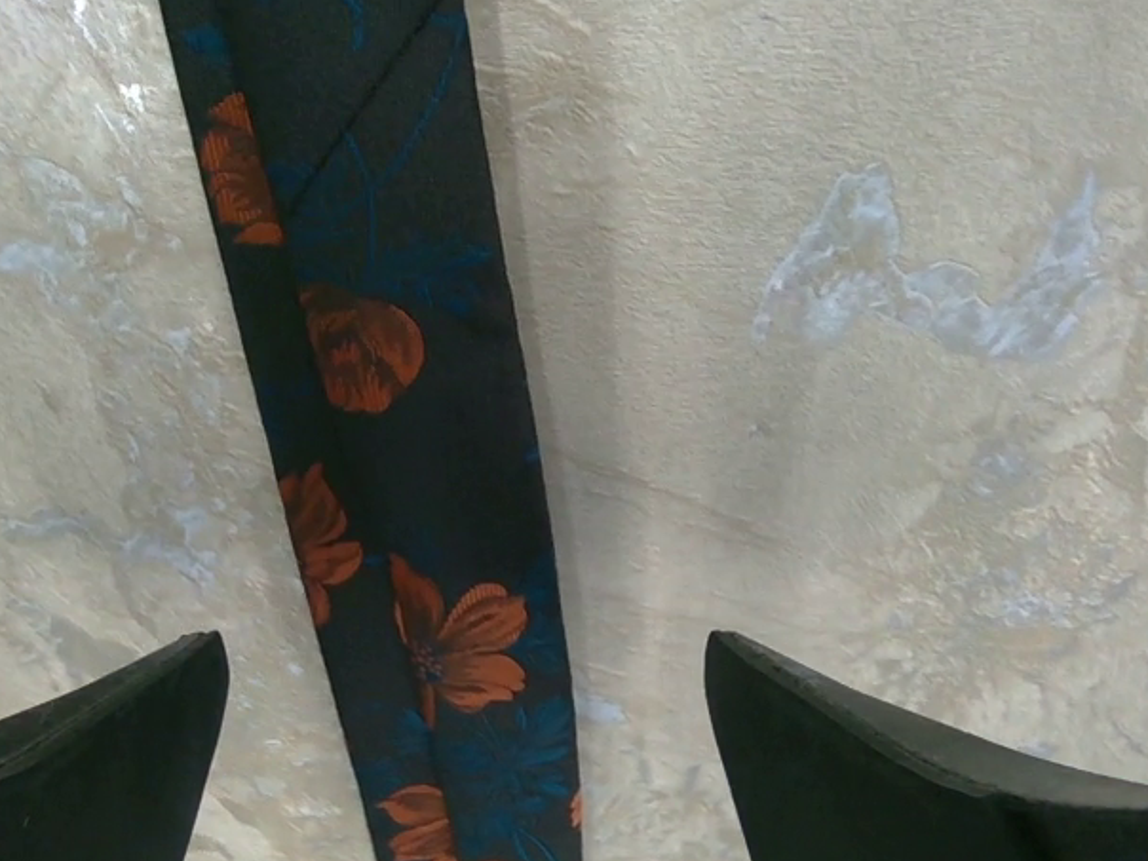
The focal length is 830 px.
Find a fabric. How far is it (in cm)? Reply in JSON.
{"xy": [318, 54], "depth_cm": 11.6}
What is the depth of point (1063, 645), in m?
0.19
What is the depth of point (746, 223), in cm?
13.4
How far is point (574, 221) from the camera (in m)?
0.13
